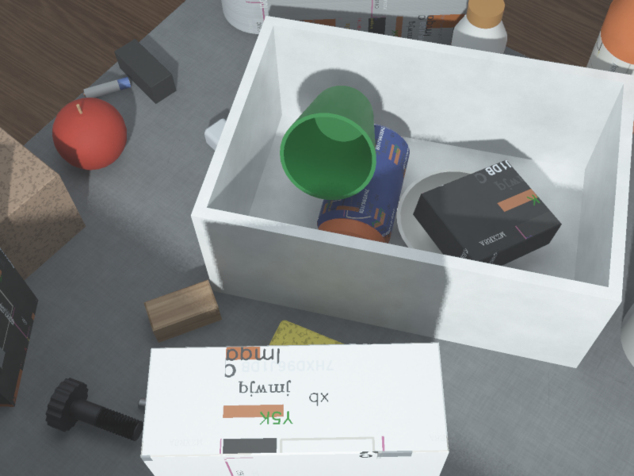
Depth estimate for the block near 182,311, please. Round it.
Answer:
65 centimetres or so.
What's the depth to the cup near 331,145? Round it.
Answer:
Its depth is about 68 centimetres.
Say whether the spot at 141,384 sits closer to the lens than the box near 295,411 does.
Answer:
No
Range to the bolt near 81,409? Round it.
Answer:
It's about 61 centimetres away.
What is the direct line distance between the cup near 331,145 and the block near 182,311? Round it.
Answer:
Roughly 18 centimetres in a straight line.
